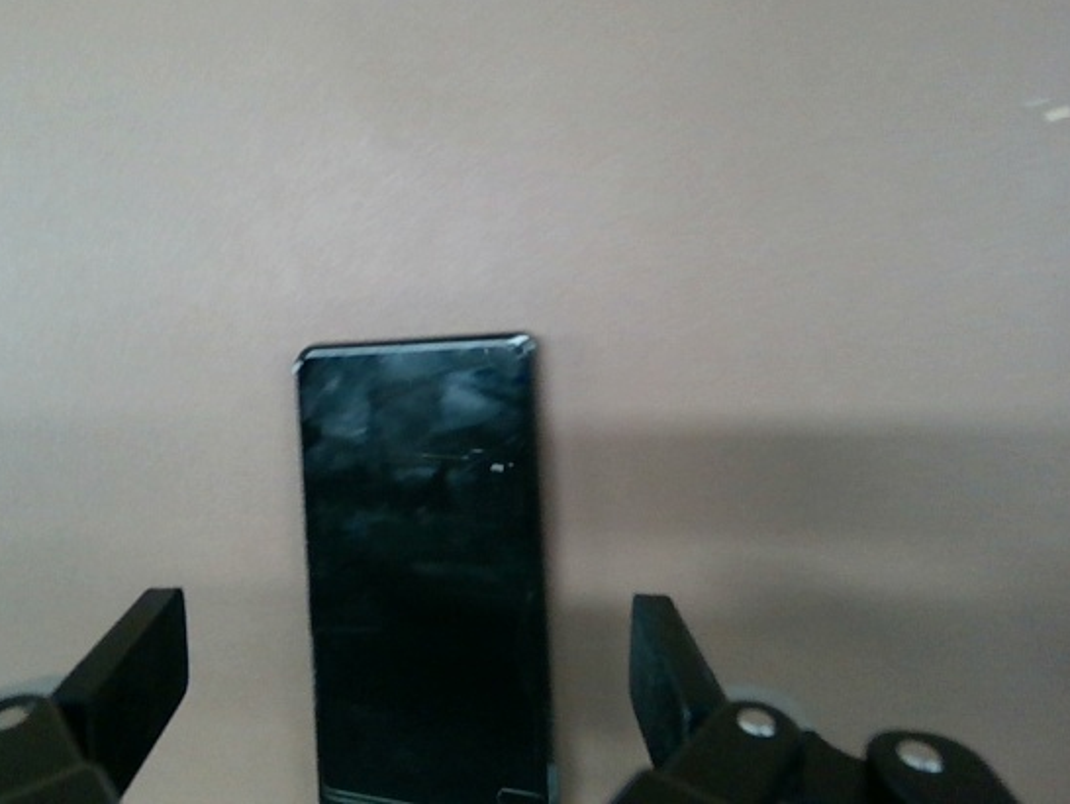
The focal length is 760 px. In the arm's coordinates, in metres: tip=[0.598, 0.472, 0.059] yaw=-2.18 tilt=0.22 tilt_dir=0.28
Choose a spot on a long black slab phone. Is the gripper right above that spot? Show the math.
Long black slab phone: at (422, 569)
Where the gripper would land: (463, 543)
Offset right in the picture ~ -0.013 m
Offset up in the picture ~ -0.008 m
Picture right, in the arm's axes = (cos(yaw), sin(yaw)) = (cos(-2.18), sin(-2.18)) = (-0.572, -0.820)
Picture up, in the arm's axes = (-sin(yaw), cos(yaw)) = (0.820, -0.572)
Move = offset right * picture right + offset up * picture up = -0.013 * (-0.572, -0.820) + (-0.008) * (0.820, -0.572) = (0.001, 0.015) m
Target = tip + move = (0.598, 0.472) + (0.001, 0.015) = (0.599, 0.487) m
Length of the move = sqrt(0.001**2 + 0.015**2) = 0.015 m
Lined up (within 0.02 m)? 0.015 < 0.02, so yes
